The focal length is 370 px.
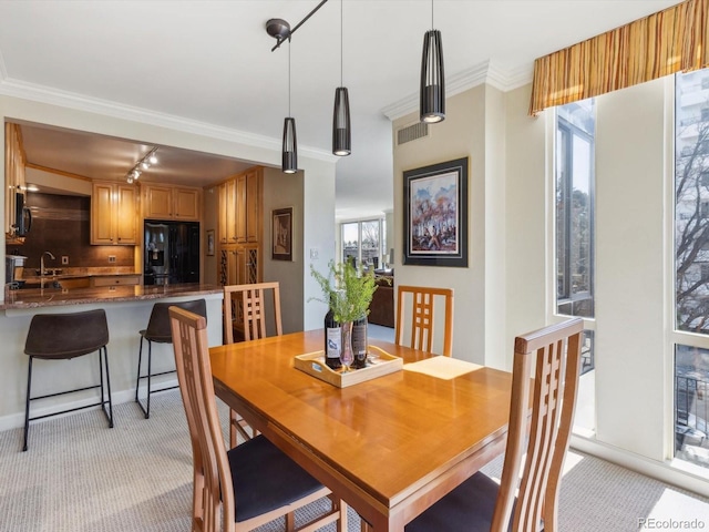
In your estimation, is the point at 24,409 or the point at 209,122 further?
the point at 209,122

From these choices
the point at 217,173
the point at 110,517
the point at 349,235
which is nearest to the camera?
the point at 110,517

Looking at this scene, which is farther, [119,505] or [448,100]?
[448,100]

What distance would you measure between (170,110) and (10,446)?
2.70 metres

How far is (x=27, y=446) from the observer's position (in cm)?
240

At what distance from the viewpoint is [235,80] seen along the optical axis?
262 centimetres

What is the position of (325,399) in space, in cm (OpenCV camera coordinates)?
(-11, 48, 132)

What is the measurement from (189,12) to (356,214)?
9763mm

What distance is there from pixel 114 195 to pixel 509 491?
6567 millimetres

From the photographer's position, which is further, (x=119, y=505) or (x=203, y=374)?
(x=119, y=505)

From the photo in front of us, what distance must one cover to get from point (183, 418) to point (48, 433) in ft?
2.86

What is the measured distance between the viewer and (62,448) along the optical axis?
2402 millimetres

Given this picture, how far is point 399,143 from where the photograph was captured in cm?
314

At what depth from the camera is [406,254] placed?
309cm

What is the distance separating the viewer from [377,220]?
38.4ft

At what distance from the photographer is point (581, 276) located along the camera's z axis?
2.39m

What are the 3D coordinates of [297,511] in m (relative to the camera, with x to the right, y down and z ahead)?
(-0.29, 1.24, 1.86)

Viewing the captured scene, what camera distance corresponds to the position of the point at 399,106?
3037mm

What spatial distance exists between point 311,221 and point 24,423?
10.00 feet

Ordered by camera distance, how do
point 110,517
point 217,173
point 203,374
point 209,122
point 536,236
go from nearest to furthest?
point 203,374 < point 110,517 < point 536,236 < point 209,122 < point 217,173

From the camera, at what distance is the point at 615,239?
219 cm

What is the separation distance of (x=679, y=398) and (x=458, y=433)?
5.99ft

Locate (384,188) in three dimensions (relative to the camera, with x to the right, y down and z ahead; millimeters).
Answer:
(589, -1489, 7102)
